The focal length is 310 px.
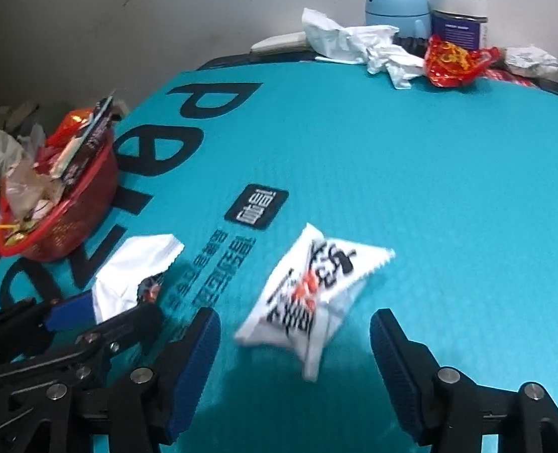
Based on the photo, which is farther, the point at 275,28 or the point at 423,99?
the point at 275,28

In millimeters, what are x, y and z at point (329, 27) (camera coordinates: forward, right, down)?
(317, 58, -243)

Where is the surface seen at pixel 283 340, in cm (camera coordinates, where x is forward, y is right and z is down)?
(15.1, 0.2, 5.8)

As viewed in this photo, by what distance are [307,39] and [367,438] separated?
0.437 metres

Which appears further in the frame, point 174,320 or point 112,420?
point 174,320

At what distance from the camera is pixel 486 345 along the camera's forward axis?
11.9 centimetres

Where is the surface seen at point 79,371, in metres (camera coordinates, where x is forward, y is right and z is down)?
(0.093, -0.079, 0.056)

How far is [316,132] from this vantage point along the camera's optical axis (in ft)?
0.856

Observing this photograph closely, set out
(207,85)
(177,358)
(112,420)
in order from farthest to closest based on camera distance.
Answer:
(207,85), (177,358), (112,420)

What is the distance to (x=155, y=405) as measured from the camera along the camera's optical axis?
0.218 feet

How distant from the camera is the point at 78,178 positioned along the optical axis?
0.214m

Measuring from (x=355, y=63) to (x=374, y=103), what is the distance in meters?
0.095

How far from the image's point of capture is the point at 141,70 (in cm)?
66.0

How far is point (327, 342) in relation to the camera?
0.487 ft

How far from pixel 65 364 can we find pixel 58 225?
0.160m

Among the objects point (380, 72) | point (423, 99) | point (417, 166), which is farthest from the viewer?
point (380, 72)

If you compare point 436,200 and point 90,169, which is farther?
point 90,169

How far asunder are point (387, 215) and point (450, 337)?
3.42 inches

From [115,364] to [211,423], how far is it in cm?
8.2

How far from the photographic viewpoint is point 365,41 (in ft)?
0.980

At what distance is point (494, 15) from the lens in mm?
251

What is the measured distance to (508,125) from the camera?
0.204 m

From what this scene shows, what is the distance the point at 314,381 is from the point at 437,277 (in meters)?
0.086
